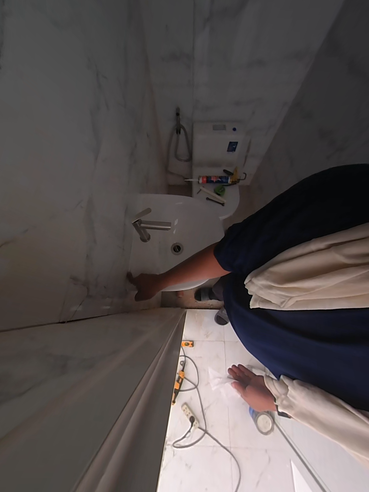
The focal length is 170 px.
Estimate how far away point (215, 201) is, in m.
1.204
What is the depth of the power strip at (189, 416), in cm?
115.7
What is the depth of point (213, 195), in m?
1.203
